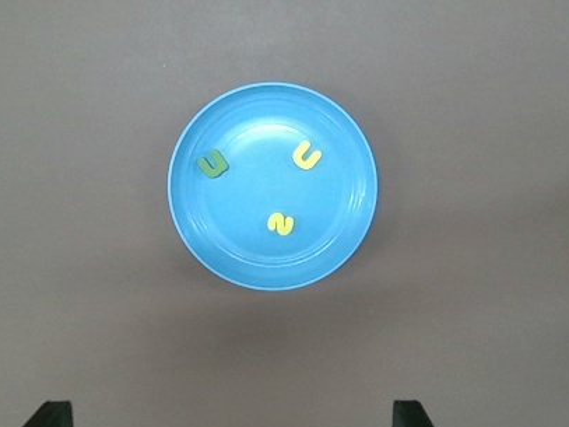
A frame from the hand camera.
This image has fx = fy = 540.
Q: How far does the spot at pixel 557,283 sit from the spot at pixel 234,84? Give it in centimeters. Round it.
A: Best guess: 38 centimeters.
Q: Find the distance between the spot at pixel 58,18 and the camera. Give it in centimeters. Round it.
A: Looks like 50 centimeters.
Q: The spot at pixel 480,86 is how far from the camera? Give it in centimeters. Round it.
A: Roughly 52 centimeters from the viewpoint.
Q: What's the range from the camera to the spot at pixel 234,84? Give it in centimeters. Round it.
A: The camera is 52 centimeters from the spot at pixel 234,84.
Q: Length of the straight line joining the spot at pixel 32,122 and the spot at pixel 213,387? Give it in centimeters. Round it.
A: Best guess: 32 centimeters.
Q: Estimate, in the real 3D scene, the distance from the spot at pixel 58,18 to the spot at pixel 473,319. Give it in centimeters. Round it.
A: About 51 centimeters.
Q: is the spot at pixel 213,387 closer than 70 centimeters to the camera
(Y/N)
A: Y
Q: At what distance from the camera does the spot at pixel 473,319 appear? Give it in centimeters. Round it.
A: The depth is 56 centimeters.
